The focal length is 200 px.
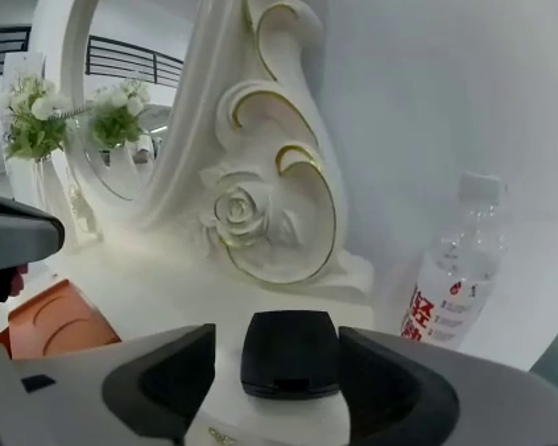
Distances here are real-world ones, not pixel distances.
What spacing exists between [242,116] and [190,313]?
0.644 feet

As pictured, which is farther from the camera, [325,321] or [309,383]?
[325,321]

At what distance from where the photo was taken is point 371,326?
0.511ft

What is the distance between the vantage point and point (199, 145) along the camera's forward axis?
174mm

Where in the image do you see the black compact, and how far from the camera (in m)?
(289, 368), 0.102 m

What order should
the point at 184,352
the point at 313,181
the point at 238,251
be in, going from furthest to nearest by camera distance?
the point at 238,251
the point at 313,181
the point at 184,352

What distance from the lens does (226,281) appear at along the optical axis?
0.231 metres

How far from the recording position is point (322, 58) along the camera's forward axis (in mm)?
142

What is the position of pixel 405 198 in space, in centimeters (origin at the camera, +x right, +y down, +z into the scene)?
(11.1, -2.2, 15.8)

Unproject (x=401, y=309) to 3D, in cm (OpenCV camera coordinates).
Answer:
(13.3, 9.2, 18.4)

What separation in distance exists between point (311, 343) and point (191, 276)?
195mm

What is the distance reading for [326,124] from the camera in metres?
0.164

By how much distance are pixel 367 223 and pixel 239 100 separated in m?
0.153

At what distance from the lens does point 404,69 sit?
0.405 feet

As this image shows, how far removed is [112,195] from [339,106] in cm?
40.5

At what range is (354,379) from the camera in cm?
6.9

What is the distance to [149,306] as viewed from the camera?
19.6 centimetres

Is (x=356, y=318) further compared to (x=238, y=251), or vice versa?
(x=238, y=251)
